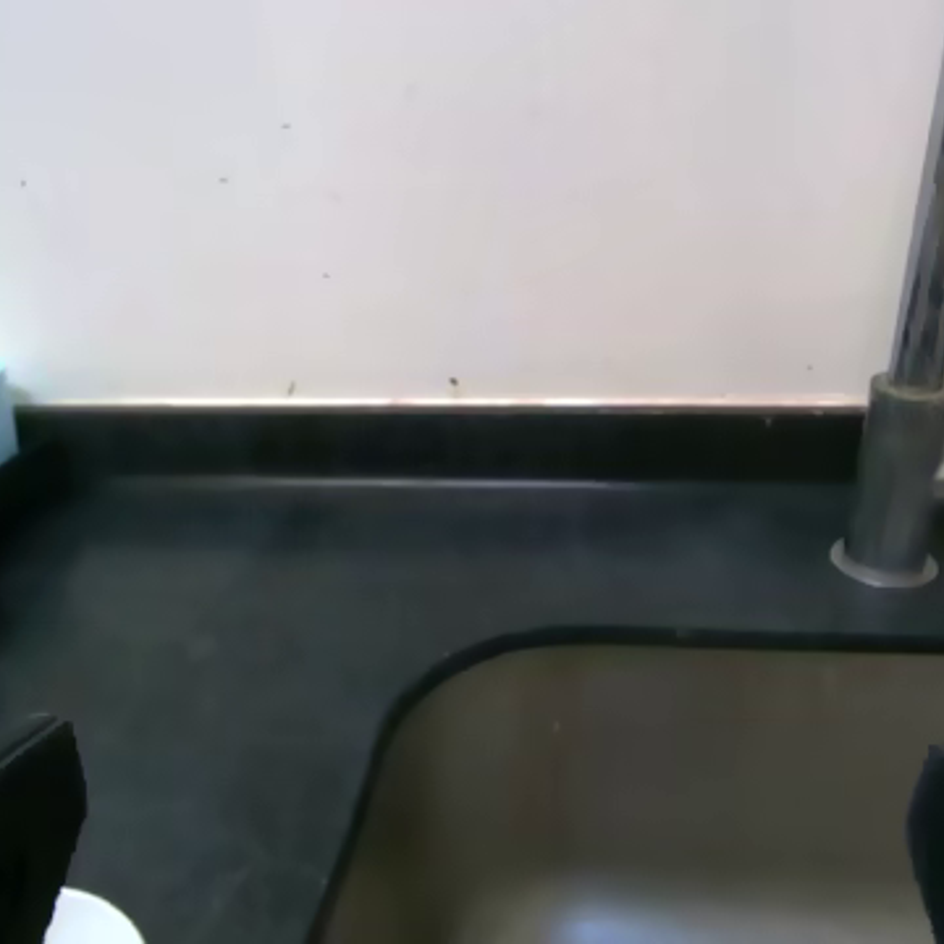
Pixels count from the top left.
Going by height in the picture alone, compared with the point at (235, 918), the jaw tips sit higher.
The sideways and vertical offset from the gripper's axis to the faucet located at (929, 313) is 17.1 cm to the right and 3.3 cm down.
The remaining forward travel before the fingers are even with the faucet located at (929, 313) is 27.5 cm.
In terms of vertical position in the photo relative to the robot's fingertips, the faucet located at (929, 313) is further up.
